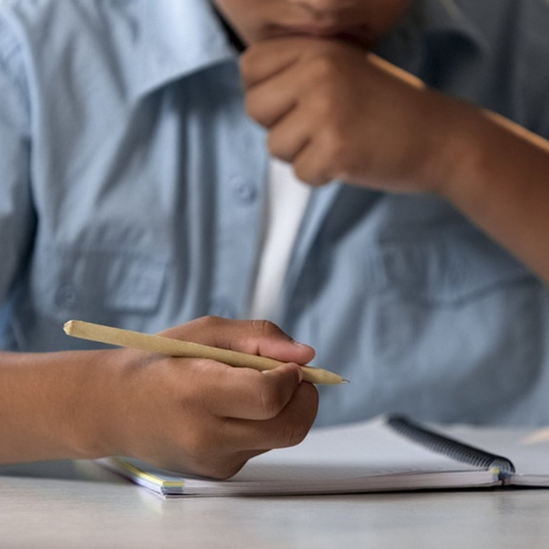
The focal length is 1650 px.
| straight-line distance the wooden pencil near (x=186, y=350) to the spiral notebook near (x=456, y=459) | 197 mm. |
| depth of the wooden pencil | 763 mm. |
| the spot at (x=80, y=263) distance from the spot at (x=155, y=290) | 59 mm. |
